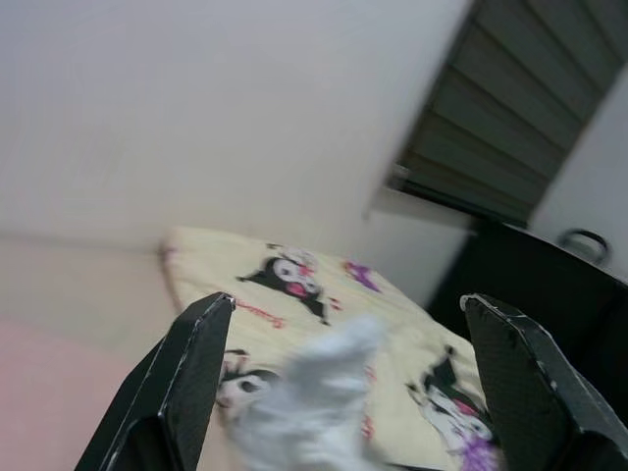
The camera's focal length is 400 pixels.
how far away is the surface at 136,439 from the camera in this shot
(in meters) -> 0.064
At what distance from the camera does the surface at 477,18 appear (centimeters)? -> 99.5
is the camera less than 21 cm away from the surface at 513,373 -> yes
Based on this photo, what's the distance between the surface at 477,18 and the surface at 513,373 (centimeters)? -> 113.8
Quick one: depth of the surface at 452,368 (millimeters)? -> 776
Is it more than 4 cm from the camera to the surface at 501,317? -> yes
